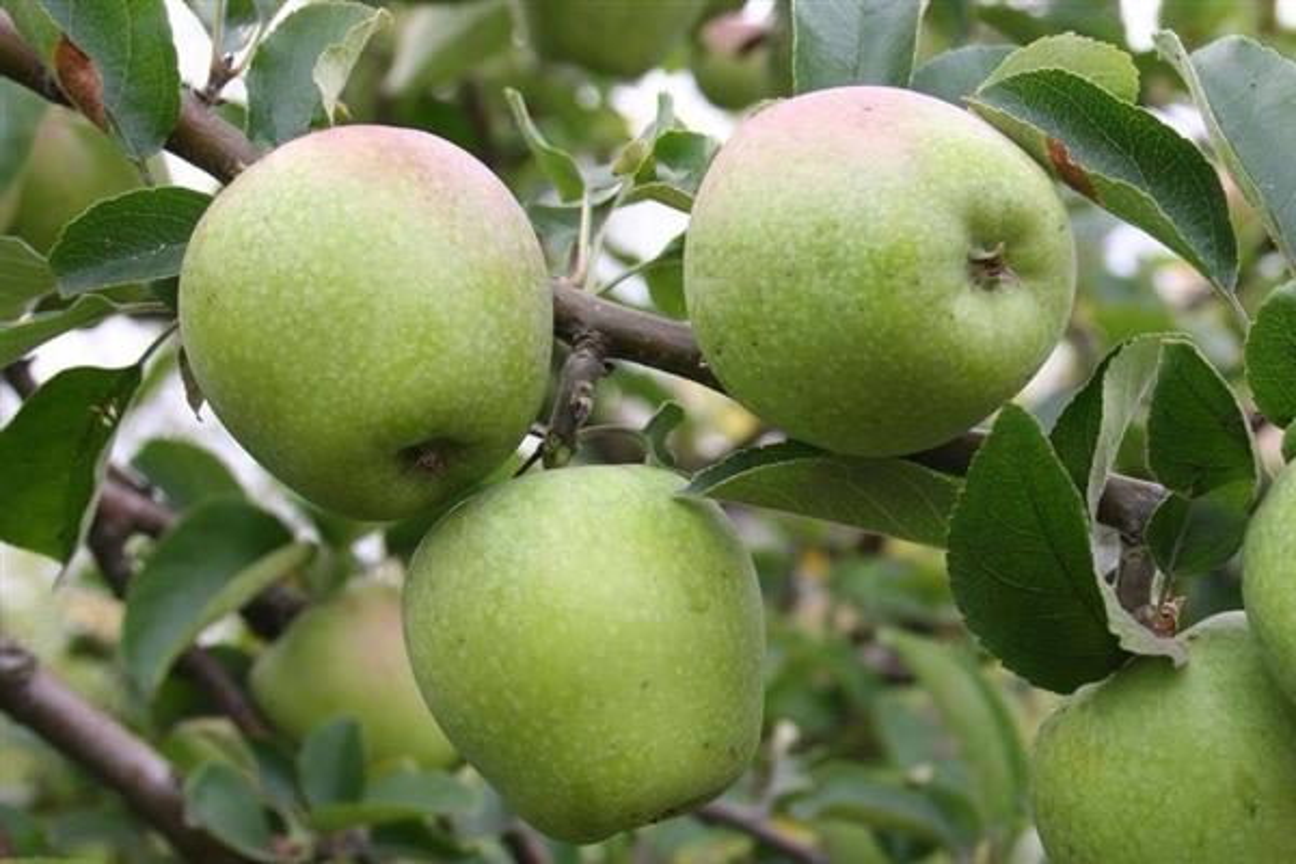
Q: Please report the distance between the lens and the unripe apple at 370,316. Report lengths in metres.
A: 0.556 m.
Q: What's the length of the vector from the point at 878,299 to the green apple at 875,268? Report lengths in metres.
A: 0.006 m.
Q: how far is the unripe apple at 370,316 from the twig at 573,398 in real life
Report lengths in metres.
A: 0.060 m.
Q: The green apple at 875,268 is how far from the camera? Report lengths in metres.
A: 0.540 m.
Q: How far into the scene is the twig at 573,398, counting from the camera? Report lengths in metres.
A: 0.600 m.
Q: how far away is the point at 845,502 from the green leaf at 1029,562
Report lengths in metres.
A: 0.047 m.
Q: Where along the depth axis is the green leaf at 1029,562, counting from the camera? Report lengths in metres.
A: 0.548 m.
